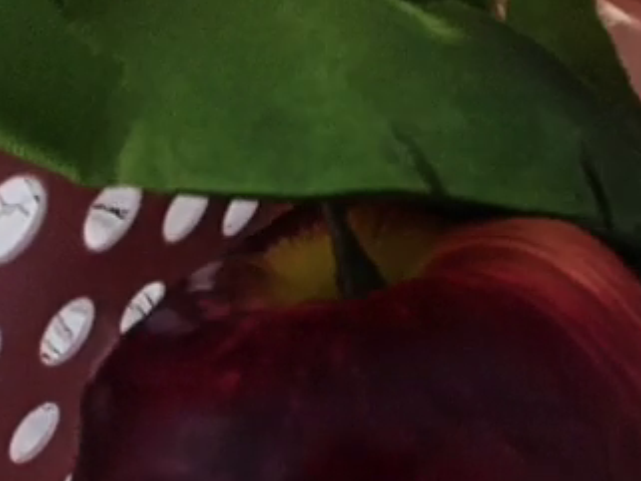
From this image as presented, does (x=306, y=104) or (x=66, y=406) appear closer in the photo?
(x=306, y=104)

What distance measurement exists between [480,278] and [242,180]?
2.2cm

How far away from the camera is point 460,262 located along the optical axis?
6.1cm

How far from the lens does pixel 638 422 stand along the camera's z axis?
0.057m

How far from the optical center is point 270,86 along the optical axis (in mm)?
54

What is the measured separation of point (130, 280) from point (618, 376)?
56 millimetres

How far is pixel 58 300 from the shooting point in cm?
7.0

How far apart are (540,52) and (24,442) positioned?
0.244 feet

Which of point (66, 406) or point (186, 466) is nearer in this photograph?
point (186, 466)

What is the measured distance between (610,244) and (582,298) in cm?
1.4

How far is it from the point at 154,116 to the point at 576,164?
0.042 metres

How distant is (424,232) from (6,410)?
1.93 inches

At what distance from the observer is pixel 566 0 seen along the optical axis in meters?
0.095

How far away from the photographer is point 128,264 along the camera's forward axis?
80 millimetres

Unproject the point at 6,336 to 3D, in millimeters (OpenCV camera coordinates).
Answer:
(-32, 9, 65)

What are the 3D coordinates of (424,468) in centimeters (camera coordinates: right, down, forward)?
(0.8, 1.8, 5.1)

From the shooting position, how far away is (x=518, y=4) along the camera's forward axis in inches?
3.67

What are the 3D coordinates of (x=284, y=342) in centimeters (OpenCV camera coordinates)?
(-0.3, 0.8, 5.6)

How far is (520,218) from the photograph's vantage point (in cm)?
6.6

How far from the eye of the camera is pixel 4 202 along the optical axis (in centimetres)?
5.5

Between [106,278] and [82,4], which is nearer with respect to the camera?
[82,4]
